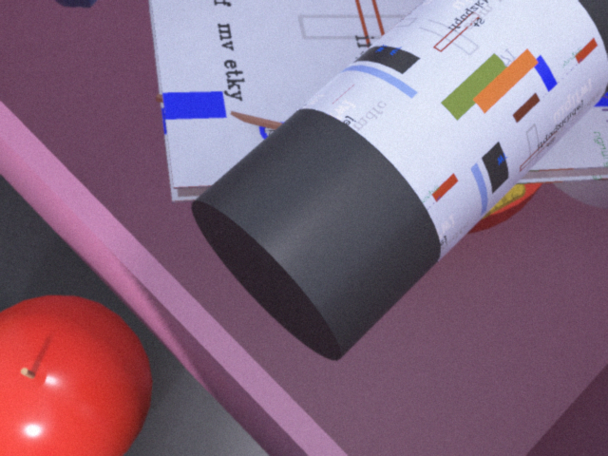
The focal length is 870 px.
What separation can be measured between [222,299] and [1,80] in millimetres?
165

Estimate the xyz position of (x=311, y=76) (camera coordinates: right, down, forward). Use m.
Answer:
(0.003, -0.055, 0.313)

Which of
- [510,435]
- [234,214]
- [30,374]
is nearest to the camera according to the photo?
[234,214]

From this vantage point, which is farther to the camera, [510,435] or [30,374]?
[510,435]

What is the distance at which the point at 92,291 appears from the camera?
417mm

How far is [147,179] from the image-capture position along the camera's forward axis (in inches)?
17.03

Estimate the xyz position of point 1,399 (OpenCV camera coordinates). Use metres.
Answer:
(-0.115, 0.065, 0.330)

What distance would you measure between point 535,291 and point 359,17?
16.6cm

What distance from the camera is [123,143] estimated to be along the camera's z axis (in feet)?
1.438

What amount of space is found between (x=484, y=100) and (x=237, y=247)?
3.08 inches

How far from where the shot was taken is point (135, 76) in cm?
45.0

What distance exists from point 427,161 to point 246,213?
0.162ft

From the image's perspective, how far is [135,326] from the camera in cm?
41.2

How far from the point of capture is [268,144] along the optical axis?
0.777 ft

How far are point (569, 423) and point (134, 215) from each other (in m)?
0.223

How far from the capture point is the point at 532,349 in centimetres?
40.8

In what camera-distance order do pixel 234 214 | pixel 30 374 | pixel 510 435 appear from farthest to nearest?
pixel 510 435, pixel 30 374, pixel 234 214

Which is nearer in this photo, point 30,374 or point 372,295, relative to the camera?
point 372,295

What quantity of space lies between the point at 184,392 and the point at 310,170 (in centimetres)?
20.9

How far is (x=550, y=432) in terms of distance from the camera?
385mm

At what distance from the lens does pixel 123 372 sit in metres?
0.346

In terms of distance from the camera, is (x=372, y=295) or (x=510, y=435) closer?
(x=372, y=295)

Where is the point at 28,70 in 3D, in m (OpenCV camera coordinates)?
(-0.143, -0.082, 0.451)
